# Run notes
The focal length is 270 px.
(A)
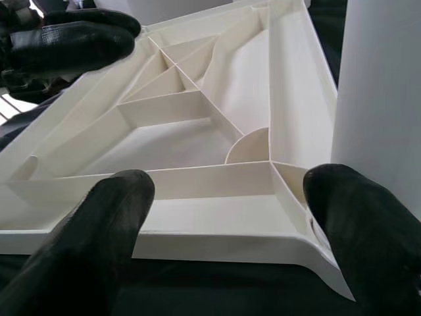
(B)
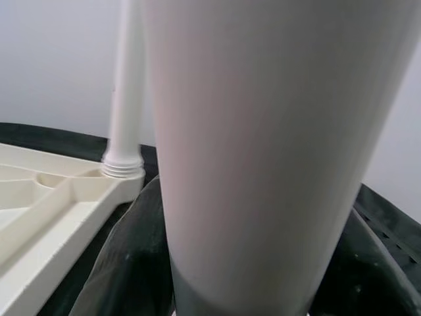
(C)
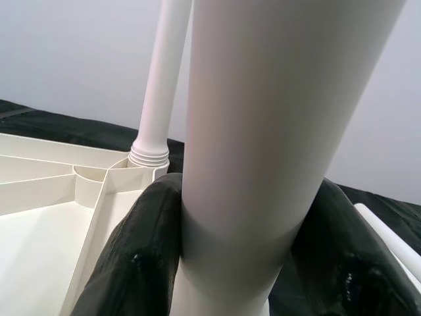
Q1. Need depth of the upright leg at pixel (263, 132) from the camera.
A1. 5.2 cm

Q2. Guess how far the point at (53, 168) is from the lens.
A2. 32.8 cm

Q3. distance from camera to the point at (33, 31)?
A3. 45.4 cm

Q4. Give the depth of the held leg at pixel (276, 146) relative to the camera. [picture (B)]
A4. 4.5 cm

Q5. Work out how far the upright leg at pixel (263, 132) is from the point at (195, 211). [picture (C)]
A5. 2.7 cm

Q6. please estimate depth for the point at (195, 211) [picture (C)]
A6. 6.5 cm

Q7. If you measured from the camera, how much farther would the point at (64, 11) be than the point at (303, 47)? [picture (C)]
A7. 39.4 cm

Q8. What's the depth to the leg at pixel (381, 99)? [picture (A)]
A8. 7.6 cm

